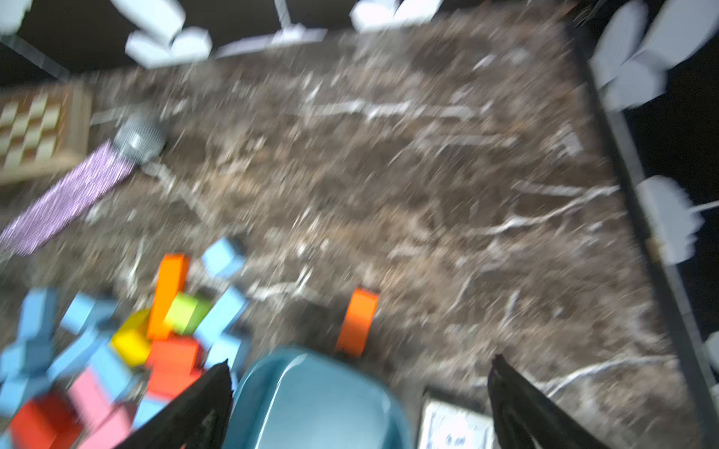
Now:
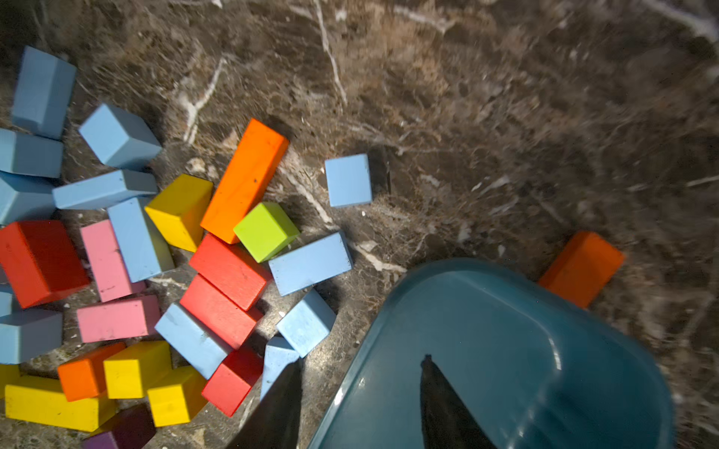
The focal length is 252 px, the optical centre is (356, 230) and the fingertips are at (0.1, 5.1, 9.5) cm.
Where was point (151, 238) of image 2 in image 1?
[117, 365]
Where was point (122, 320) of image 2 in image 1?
[108, 435]
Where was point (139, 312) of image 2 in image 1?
[119, 423]
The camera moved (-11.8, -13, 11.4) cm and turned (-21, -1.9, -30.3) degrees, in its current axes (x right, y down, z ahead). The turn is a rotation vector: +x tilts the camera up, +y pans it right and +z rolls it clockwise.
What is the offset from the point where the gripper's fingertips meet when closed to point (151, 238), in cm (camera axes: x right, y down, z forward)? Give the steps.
Same point in image 1: (117, 365)
Lens distortion: small, but non-square pixels can throw off triangulation
Depth ≈ 20.3 cm
Right of the camera = (x - centre x) * depth / focal length = (151 - 356) * 20.3 / 252 = -16.5 cm
Down from the camera = (y - centre y) * depth / focal length = (238 - 230) * 20.3 / 252 = 0.6 cm
Offset = (right, down, depth) - fingertips = (-16.5, 0.6, 20.3) - (0.1, 5.1, 9.5) = (-16.6, -4.5, 10.8) cm
Between the fingers? no
